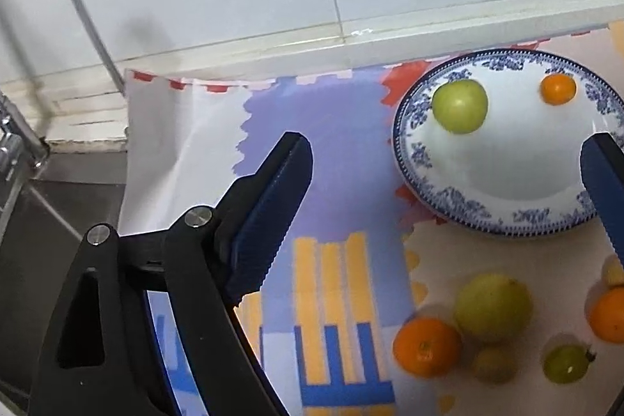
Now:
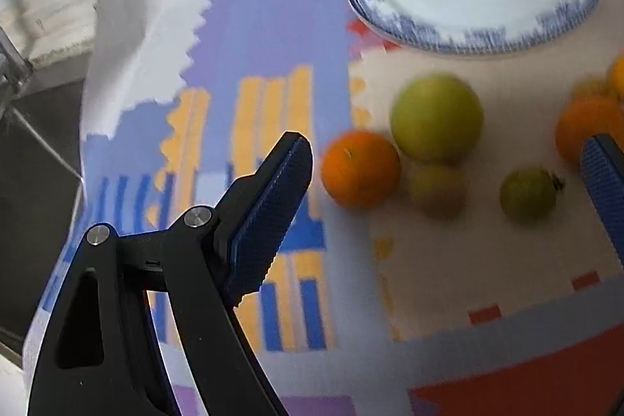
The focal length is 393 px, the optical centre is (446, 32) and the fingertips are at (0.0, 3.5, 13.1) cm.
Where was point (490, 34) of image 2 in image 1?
[536, 215]
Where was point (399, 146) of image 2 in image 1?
[461, 328]
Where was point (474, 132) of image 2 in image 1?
[524, 319]
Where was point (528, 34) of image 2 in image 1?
[569, 215]
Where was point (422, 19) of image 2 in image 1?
[471, 194]
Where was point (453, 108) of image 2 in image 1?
[508, 303]
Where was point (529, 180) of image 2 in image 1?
[568, 355]
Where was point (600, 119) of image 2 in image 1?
out of view
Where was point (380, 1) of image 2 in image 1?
[428, 169]
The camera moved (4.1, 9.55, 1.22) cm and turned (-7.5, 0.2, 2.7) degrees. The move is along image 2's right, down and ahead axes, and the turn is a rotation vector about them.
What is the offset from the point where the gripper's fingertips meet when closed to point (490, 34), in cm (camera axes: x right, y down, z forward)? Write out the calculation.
Same point in image 1: (536, 215)
Lens distortion: too large to triangulate
Depth ≈ 26.9 cm
Right of the camera = (x − centre x) × depth / focal length = (490 − 446) × 26.9 / 393 = 3.0 cm
Down from the camera = (y − centre y) × depth / focal length = (34 − 32) × 26.9 / 393 = 0.1 cm
Offset = (right, down, depth) − fingertips = (3.0, 0.1, 26.9) − (0.0, 3.5, 13.1) = (3.0, -3.4, 13.8) cm
Between the fingers? no
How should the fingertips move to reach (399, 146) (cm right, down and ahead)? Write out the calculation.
Same point in image 1: (461, 328)
Lens distortion: too large to triangulate
Depth ≈ 19.6 cm
Right of the camera ≈ -2.4 cm
Down from the camera ≈ 5.9 cm
Offset = (right, down, depth) − fingertips = (-2.4, 5.9, 19.6) − (0.0, 3.5, 13.1) = (-2.4, 2.4, 6.5) cm
Between the fingers? no
